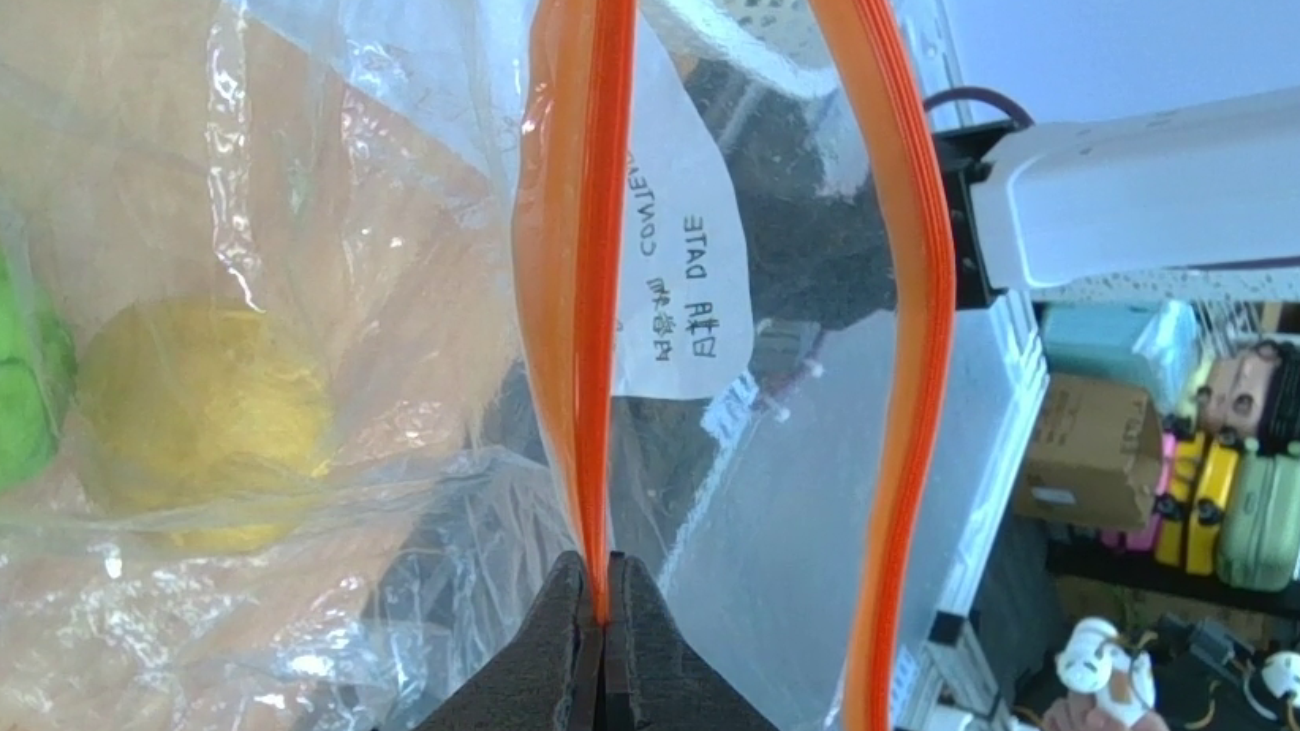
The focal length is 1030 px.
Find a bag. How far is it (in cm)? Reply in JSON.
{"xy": [1270, 499], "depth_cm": 353.8}
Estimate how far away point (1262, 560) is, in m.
3.549
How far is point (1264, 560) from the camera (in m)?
3.544
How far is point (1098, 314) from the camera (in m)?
3.239
